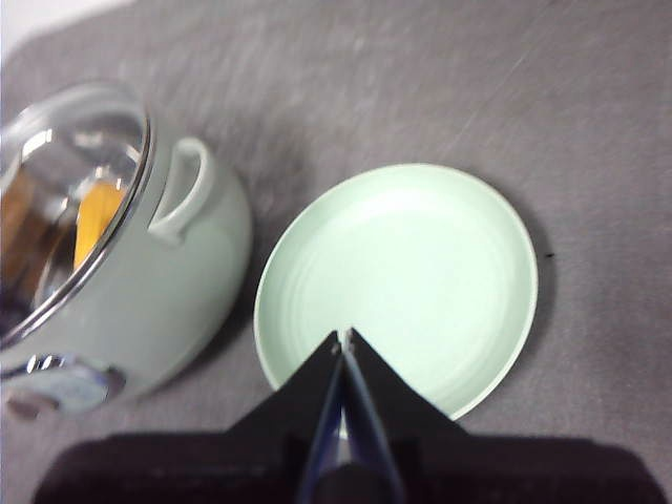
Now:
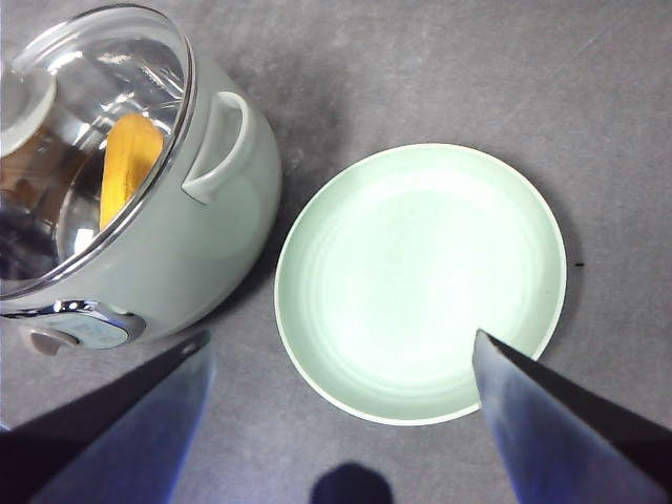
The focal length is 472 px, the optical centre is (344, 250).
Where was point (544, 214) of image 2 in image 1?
[506, 215]
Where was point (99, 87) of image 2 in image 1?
[72, 165]
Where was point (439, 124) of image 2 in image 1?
[396, 153]
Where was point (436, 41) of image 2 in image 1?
[383, 83]
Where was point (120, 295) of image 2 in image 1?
[93, 347]
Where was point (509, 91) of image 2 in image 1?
[456, 114]
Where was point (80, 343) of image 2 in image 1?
[58, 408]
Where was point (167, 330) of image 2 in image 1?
[149, 384]
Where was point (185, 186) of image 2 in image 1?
[149, 230]
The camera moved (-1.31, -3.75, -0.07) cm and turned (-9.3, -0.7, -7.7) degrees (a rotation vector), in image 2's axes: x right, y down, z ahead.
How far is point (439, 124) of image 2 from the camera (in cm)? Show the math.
Same point in image 1: (396, 153)
Lens distortion: small
Without the rotation = (396, 153) rotated by (9.3, 0.7, 7.7) degrees = (423, 78)
Disparity in y = 78 - 124 = -46 px
Pixels from centre = 78 - 250 = -172 px
Depth = (focal length * move down - pixels from centre * move ahead) / disparity = (472 * (-3.75) - (-172) * (-0.07)) / (-46) = (-1770 - 12.04) / (-46) = -1782.04 / (-46) = 38.7 cm
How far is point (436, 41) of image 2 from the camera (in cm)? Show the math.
Same point in image 1: (383, 83)
Lens distortion: small
Without the rotation = (383, 83) rotated by (9.3, 0.7, 7.7) degrees = (421, -1)
Disparity in y = -1 - 41 = -42 px
Pixels from centre = -1 - 250 = -251 px
Depth = (focal length * move down - pixels from centre * move ahead) / disparity = (472 * (-3.75) - (-251) * (-0.07)) / (-42) = (-1770 - 17.57) / (-42) = -1787.57 / (-42) = 42.6 cm
